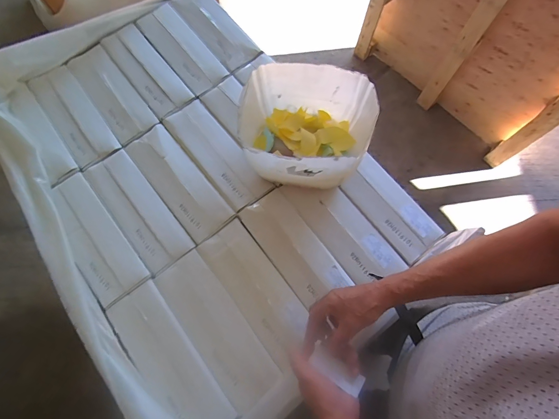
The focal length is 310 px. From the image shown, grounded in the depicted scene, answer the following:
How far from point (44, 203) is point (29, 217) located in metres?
0.041

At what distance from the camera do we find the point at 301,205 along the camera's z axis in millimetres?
681

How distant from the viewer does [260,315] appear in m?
0.606

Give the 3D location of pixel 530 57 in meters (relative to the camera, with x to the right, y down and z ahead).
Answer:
(1.083, -0.657, 1.321)

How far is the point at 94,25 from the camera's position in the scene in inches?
33.90

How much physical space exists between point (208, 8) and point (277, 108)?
1.398ft

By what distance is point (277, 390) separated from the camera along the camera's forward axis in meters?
0.565

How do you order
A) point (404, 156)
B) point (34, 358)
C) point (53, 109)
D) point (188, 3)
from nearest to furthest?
point (53, 109) → point (188, 3) → point (34, 358) → point (404, 156)

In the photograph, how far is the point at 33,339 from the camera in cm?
132.2

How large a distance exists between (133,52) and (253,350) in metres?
0.825

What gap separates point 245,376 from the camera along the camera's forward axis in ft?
1.884

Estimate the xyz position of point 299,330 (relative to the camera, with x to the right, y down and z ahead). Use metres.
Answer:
(0.038, 0.234, 0.592)

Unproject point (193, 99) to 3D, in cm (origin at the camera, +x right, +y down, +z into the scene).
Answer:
(-22.0, -28.1, 78.4)

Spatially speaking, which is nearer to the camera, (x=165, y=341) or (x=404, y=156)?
(x=165, y=341)

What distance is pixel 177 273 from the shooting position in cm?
63.6

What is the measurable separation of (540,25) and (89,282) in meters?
1.785

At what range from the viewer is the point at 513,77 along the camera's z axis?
1.411 m

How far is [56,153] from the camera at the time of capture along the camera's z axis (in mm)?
727

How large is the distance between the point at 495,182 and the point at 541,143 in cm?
43.5

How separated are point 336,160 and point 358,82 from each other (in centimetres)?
18.0

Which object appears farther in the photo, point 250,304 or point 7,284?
point 7,284

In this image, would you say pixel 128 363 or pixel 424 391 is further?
pixel 128 363

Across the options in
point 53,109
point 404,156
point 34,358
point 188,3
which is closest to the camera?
point 53,109
